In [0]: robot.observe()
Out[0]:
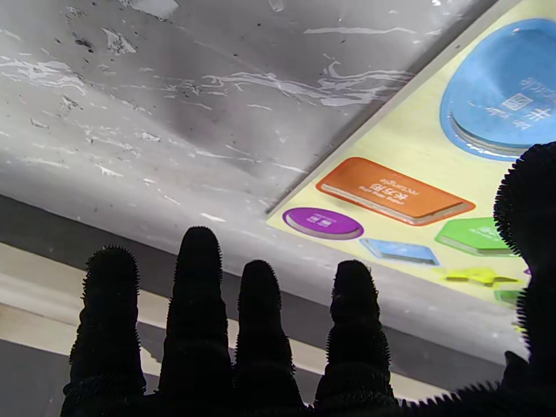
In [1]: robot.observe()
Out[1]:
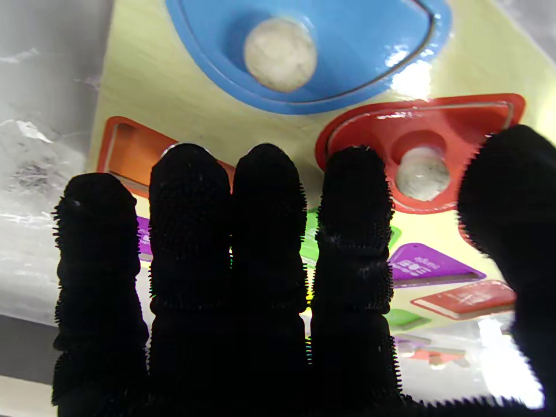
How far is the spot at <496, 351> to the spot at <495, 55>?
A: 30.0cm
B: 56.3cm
A: 30.0cm

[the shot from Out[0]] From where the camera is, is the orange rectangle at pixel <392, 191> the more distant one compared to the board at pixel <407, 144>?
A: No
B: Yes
B: Yes

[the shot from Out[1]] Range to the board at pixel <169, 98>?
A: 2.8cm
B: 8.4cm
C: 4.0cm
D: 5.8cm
B: 8.4cm

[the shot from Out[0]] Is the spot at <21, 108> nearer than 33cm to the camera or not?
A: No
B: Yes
B: Yes

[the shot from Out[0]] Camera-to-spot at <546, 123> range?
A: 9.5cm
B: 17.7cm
A: 9.5cm

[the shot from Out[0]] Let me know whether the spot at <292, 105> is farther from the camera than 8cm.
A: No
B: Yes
B: Yes

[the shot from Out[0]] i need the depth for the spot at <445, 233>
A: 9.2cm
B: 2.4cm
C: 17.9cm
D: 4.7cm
C: 17.9cm

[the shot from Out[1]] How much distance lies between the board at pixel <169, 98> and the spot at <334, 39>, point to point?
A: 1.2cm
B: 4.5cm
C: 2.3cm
B: 4.5cm

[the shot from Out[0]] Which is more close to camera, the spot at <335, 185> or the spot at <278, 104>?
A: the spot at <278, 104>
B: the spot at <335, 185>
A: the spot at <278, 104>

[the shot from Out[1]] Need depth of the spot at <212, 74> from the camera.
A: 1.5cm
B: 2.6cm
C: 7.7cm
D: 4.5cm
C: 7.7cm

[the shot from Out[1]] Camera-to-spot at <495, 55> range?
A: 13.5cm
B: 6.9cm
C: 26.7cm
B: 6.9cm

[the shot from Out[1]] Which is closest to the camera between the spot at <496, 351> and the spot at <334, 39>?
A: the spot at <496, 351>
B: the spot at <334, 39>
B: the spot at <334, 39>

